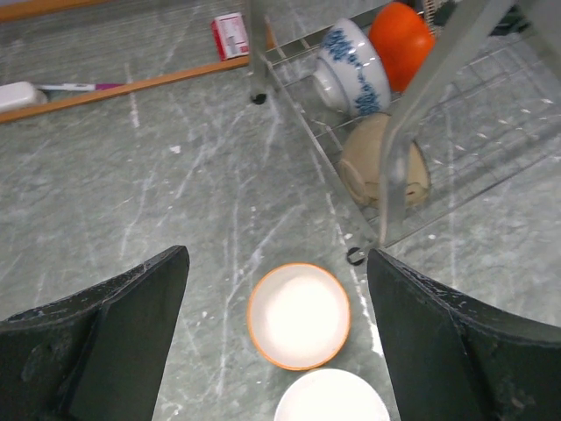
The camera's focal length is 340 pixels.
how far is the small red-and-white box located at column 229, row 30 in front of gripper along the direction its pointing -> 43.5 cm
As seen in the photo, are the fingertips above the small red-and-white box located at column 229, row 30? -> No
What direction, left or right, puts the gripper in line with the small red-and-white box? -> Left
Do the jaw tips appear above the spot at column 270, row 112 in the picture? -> No
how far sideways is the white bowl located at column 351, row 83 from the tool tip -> 7.5 cm right
